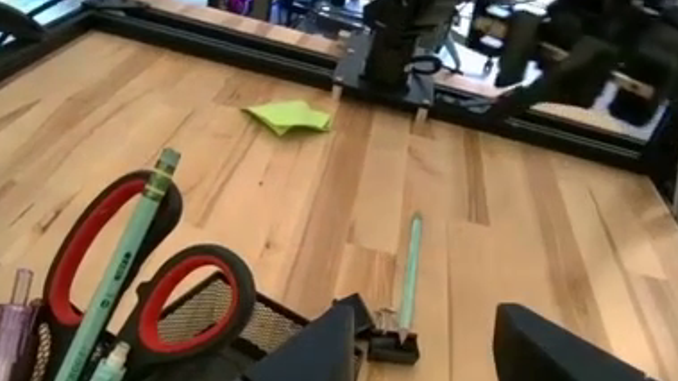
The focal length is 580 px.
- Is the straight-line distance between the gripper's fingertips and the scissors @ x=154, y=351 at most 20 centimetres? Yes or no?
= yes
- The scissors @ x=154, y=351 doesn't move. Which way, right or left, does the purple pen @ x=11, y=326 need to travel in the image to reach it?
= right
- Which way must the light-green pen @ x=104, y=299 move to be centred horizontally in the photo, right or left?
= right
